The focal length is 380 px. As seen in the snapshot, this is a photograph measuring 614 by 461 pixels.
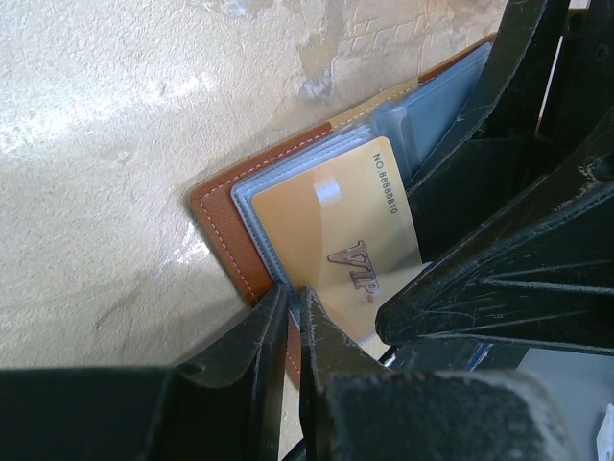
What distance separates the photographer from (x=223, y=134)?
13.3cm

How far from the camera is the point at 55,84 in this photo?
0.101m

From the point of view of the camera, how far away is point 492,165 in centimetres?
14.3

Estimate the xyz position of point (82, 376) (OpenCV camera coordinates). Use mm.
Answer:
(-20, 12, 32)

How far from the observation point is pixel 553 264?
10.6 centimetres

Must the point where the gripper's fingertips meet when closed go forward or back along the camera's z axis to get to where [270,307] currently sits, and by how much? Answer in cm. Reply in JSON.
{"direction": "back", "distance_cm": 3.1}

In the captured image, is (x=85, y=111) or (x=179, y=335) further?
(x=179, y=335)

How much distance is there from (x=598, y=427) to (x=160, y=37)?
63.5 centimetres

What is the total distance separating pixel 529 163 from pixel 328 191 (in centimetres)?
8.2

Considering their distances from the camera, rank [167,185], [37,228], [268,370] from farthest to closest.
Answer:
[167,185]
[37,228]
[268,370]

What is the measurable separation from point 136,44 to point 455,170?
0.117 meters

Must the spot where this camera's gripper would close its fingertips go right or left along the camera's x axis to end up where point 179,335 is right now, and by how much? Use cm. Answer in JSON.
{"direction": "left", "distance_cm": 3.8}

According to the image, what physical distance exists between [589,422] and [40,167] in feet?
1.962

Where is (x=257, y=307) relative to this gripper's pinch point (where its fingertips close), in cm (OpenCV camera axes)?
(-0.9, -0.1, -3.2)

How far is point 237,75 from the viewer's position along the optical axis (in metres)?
0.134

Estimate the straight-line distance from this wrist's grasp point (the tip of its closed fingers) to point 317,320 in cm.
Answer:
4.4

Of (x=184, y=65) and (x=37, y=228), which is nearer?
(x=37, y=228)

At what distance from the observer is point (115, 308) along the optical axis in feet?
0.378

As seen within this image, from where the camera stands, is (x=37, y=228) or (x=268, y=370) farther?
(x=37, y=228)

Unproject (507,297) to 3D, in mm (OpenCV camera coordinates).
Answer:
(60, 20, 114)

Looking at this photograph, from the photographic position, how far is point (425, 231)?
0.151 metres

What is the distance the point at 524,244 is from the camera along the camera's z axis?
0.104 m

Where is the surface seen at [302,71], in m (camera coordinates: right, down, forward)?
(-0.004, -0.066, 0.152)

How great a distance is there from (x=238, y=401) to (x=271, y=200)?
0.305ft

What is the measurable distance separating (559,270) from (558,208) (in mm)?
20

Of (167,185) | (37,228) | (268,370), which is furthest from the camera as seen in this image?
(167,185)

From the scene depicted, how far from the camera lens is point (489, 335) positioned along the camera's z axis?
12.0 centimetres
